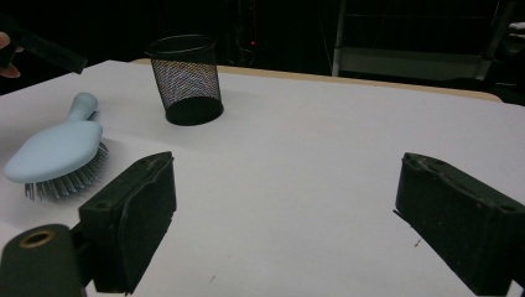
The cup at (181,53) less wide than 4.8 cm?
No.

